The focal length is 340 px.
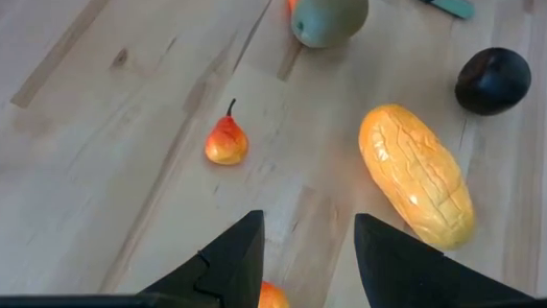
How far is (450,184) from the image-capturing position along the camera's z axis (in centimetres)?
22.4

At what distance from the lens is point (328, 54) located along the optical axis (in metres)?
0.31

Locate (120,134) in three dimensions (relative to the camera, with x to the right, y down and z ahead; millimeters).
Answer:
(-112, -14, 249)

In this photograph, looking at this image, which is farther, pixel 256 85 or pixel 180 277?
pixel 256 85

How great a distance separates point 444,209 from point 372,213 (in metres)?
0.06

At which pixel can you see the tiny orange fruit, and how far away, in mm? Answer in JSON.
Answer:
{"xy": [268, 305], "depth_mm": 205}

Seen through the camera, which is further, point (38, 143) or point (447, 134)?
point (447, 134)

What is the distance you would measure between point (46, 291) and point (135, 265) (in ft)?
0.17

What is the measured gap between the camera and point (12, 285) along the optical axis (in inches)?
8.08

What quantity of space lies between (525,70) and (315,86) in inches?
6.93

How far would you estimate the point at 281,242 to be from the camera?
243mm

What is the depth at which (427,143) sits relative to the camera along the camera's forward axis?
9.07 inches

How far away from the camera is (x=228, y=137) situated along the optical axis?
9.34 inches

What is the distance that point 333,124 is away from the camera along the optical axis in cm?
28.4

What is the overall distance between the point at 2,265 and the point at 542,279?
15.64 inches

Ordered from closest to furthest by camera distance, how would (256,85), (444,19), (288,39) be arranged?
(256,85), (288,39), (444,19)

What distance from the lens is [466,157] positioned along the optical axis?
0.30 meters

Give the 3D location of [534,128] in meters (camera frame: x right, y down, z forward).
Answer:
(0.253, -0.024, 0.321)
